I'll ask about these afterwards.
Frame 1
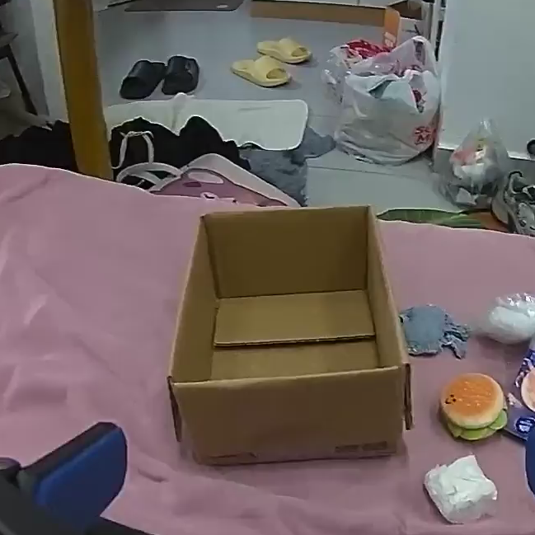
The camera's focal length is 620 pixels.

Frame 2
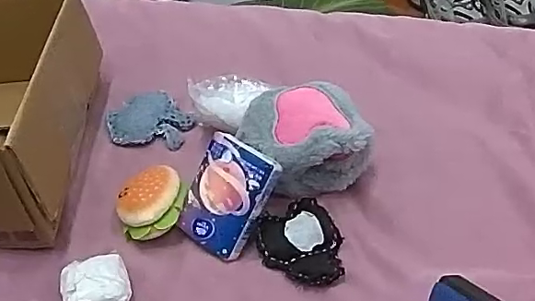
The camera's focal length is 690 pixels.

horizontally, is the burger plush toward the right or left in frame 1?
right

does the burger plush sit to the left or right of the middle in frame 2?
left

